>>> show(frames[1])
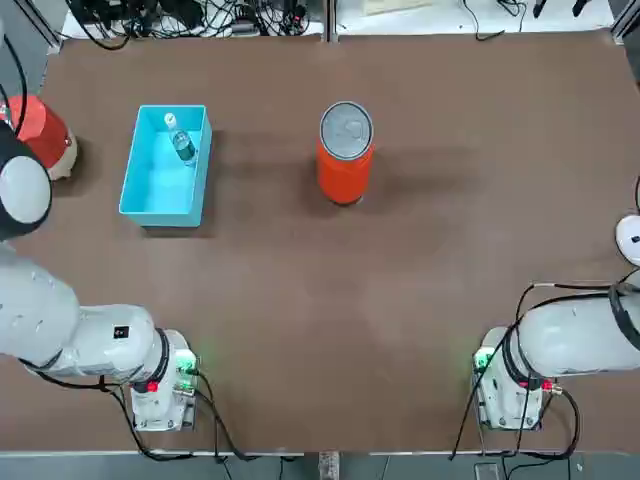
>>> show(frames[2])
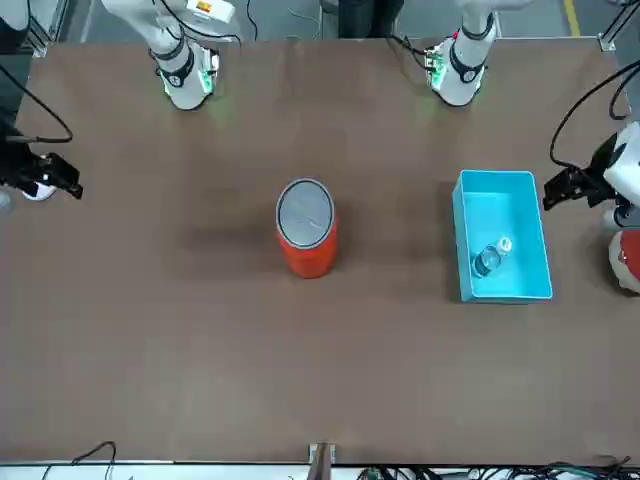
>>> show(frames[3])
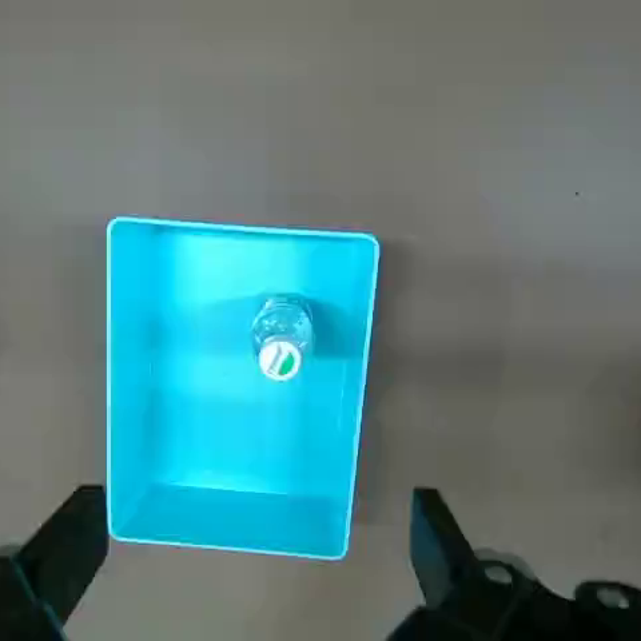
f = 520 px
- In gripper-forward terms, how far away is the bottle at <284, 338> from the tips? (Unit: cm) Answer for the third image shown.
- The bottle at <284, 338> is 26.7 centimetres ahead.
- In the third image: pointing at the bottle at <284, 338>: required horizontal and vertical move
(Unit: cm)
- Just 0.0 centimetres right and 0.8 centimetres up.
